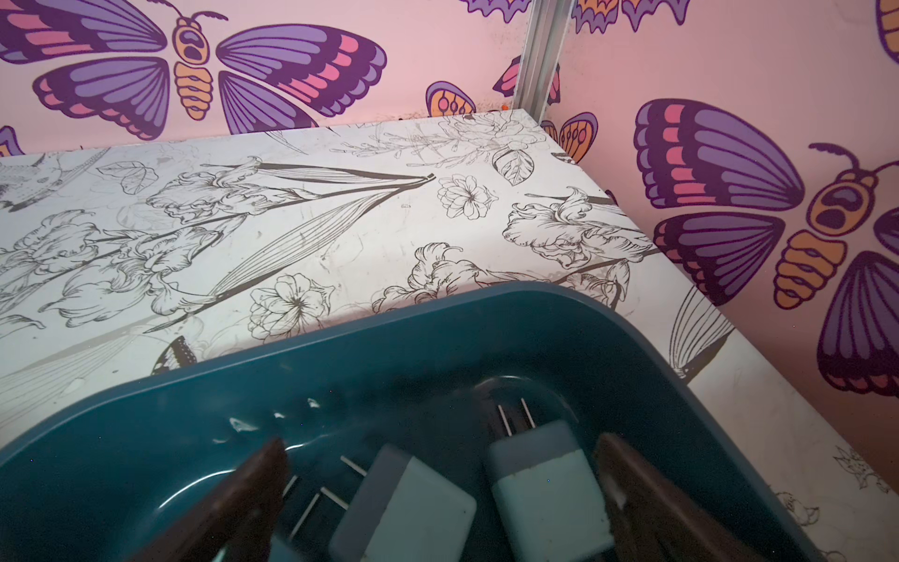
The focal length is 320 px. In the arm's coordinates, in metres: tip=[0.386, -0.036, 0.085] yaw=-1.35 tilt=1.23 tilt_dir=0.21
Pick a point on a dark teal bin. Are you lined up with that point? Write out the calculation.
Dark teal bin: pixel (401, 377)
Going straight down, the gripper lands at: (440, 495)
Offset right in the image ~ -0.021 m
Offset up in the image ~ 0.047 m
Image right, in the arm's axes = (cos(yaw), sin(yaw)) = (cos(-1.35), sin(-1.35)) = (0.219, -0.976)
Image up, in the arm's axes = (-sin(yaw), cos(yaw)) = (0.976, 0.219)
Move = offset right * image right + offset up * image up = -0.021 * (0.219, -0.976) + 0.047 * (0.976, 0.219) = (0.041, 0.031) m
Target = tip + move = (0.386, -0.036) + (0.041, 0.031) = (0.427, -0.005) m
Length of the move = sqrt(0.041**2 + 0.031**2) = 0.051 m
Lined up (within 0.02 m)? 0.051 >= 0.02, so no
